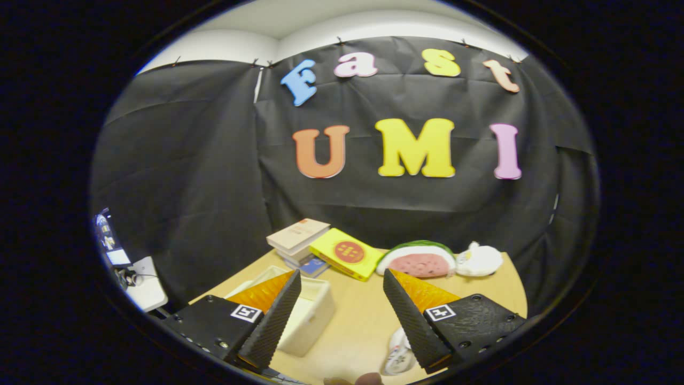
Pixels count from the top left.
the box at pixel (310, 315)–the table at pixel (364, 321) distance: 0.188m
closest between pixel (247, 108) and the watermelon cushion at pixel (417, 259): the watermelon cushion at pixel (417, 259)
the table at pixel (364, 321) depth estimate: 0.360m
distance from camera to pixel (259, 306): 0.074m
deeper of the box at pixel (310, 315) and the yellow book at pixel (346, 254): the yellow book
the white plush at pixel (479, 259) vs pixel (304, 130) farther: pixel (304, 130)
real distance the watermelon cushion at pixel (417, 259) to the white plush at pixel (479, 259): 0.240m
